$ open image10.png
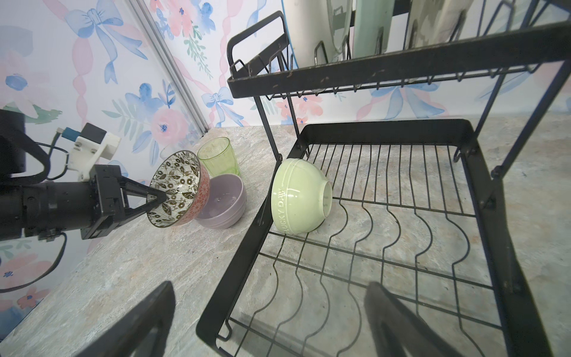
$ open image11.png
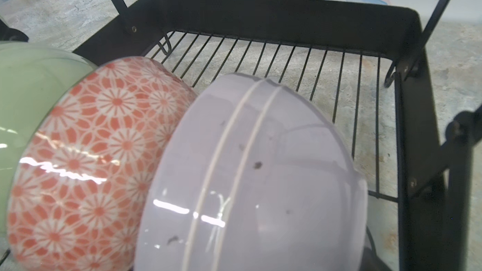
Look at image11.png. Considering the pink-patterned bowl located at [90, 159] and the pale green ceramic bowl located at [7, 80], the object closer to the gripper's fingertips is the pink-patterned bowl.
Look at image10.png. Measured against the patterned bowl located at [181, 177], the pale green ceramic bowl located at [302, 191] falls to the right in the image.
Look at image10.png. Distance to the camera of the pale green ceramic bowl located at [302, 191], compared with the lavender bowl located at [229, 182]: closer.
